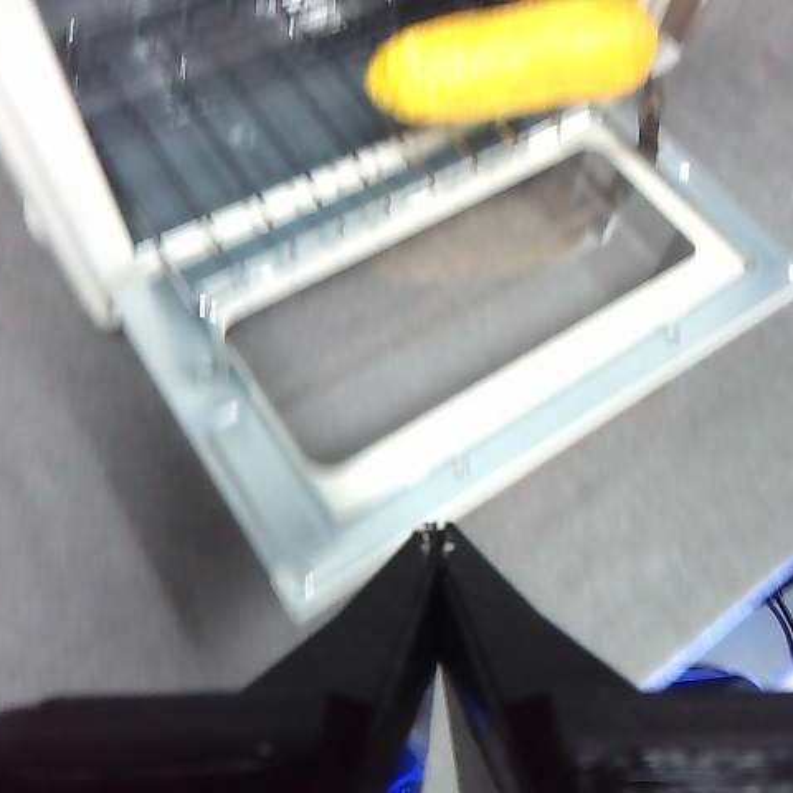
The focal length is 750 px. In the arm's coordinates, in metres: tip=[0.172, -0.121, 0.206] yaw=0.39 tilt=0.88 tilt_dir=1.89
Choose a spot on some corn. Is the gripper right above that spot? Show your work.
Corn: at (529, 56)
Where the gripper would land: (403, 723)
Offset right in the image ≈ 0.049 m
Offset up in the image ≈ 0.262 m
Image right, in the arm's axes = (cos(yaw), sin(yaw)) = (cos(0.39), sin(0.39)) = (0.925, 0.380)
Image up, in the arm's axes = (-sin(yaw), cos(yaw)) = (-0.380, 0.925)
Move = offset right × image right + offset up × image up = 0.049 × (0.925, 0.380) + 0.262 × (-0.380, 0.925) = (-0.054, 0.261) m
Goal = tip + move = (0.172, -0.121) + (-0.054, 0.261) = (0.118, 0.140) m
Length of the move = √((-0.054)² + 0.261²) = 0.267 m
Lined up (within 0.02 m)? 0.267 ≥ 0.02, so no
